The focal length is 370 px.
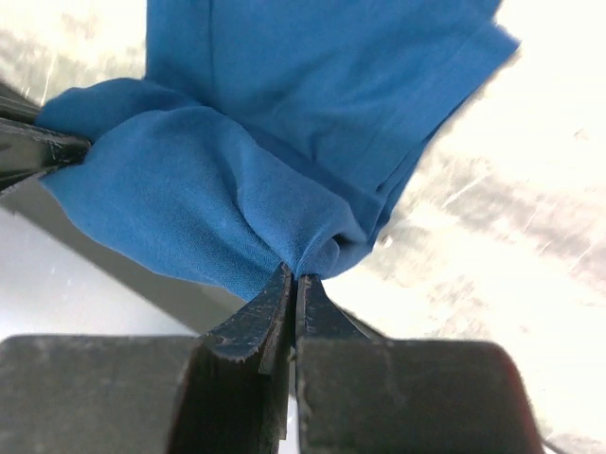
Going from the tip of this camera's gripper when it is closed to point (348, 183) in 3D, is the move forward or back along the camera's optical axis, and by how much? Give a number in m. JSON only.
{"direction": "forward", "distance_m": 0.112}

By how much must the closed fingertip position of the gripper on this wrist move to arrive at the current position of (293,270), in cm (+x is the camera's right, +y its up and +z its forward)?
(-0.1, 0.2, -1.7)

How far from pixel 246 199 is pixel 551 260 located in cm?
22.1

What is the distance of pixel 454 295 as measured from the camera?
28.4 centimetres

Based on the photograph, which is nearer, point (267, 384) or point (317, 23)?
point (267, 384)

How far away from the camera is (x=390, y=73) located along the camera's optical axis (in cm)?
23.5

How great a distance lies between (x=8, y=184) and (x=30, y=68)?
200 mm

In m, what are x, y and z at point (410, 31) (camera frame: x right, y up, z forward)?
(0.060, 0.117, 0.223)

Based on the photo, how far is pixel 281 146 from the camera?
0.266 m

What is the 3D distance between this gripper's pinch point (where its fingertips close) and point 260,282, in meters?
0.018

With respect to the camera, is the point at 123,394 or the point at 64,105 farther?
the point at 64,105

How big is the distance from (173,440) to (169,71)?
291 millimetres

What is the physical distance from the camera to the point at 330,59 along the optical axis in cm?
23.9

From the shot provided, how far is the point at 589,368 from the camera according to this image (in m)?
0.275

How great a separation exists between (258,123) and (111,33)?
0.140 meters

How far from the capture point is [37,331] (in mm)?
445

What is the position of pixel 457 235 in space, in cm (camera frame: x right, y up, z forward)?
(10.6, -0.8, 26.7)

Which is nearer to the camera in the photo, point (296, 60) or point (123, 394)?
point (123, 394)

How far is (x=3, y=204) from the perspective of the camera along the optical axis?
0.379 meters

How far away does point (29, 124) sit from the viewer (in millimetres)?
175

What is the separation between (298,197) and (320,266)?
3.1cm

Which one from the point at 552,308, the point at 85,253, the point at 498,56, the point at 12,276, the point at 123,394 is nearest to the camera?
the point at 123,394

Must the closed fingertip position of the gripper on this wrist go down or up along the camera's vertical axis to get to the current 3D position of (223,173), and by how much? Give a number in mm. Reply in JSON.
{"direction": "up", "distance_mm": 42}

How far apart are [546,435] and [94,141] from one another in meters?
0.397

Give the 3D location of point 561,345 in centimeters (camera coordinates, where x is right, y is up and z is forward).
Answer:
(18.8, -9.0, 27.5)

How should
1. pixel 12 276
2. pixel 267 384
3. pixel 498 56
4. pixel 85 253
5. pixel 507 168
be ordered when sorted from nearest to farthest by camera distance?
1. pixel 267 384
2. pixel 498 56
3. pixel 507 168
4. pixel 85 253
5. pixel 12 276

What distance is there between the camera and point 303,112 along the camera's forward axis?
0.841 ft
